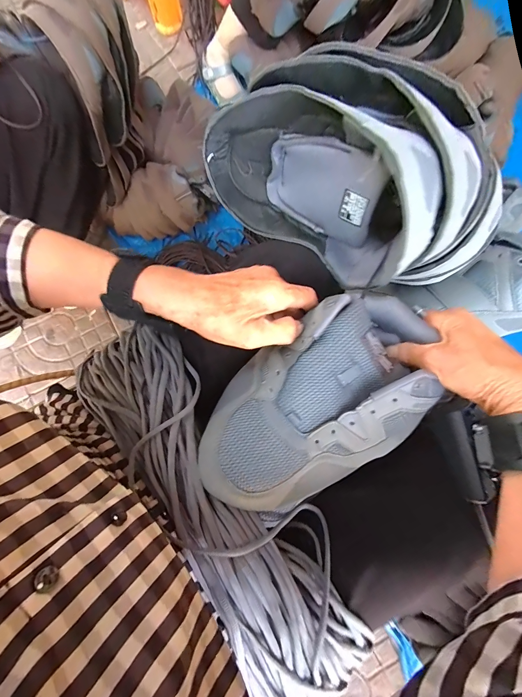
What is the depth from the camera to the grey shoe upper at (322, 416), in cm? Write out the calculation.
Edge pixels: (207, 491), (425, 322)
True size across the line of sight ~ 23.9 cm
Size in pixels = sqrt((425 - 207)**2 + (491 - 322)**2) = 276 px
Focal length ~ 300 px
Distance from the camera = focal length * true size / size in pixels = 300 * 23.9 / 276 = 26.0 cm
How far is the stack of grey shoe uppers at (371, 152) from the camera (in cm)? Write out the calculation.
Edge pixels: (204, 166), (499, 167)
True size across the line of sight ~ 28.4 cm
Size in pixels = sqrt((499 - 204)**2 + (167 - 166)**2) = 295 px
Distance from the camera = focal length * true size / size in pixels = 300 * 28.4 / 295 = 28.9 cm
